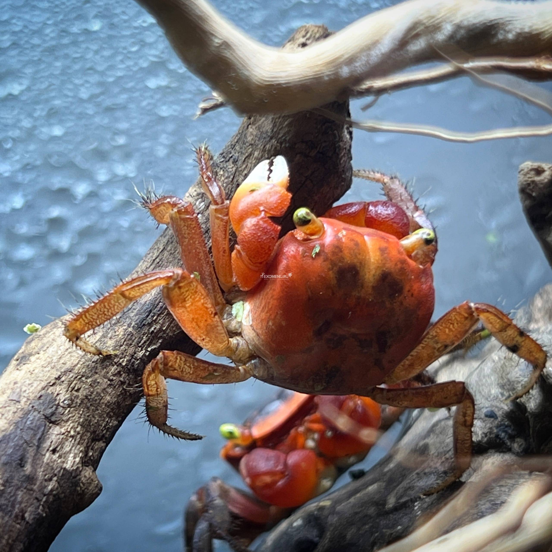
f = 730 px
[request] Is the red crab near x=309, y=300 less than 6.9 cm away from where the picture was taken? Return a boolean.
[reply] False
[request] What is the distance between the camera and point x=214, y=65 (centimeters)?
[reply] Roughly 8.6 cm from the viewpoint.
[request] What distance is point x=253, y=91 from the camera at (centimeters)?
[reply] It's 8.9 cm away.
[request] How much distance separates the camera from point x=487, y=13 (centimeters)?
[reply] 8.2 cm from the camera.
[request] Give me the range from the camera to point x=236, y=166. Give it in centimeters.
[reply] I'd estimate 11.9 cm.
